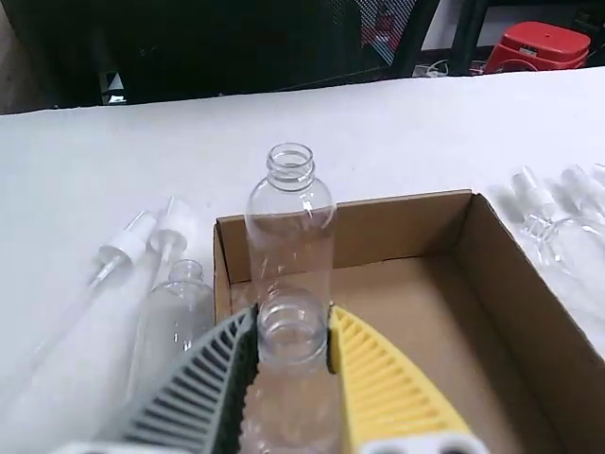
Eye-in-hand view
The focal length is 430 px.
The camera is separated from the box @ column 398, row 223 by 27.2 cm.
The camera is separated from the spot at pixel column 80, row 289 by 26.6 cm.
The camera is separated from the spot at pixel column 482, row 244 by 26.4 cm.
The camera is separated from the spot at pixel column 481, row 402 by 22.4 cm.
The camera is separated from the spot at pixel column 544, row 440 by 20.9 cm.
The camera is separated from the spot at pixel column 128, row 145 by 37.5 cm.
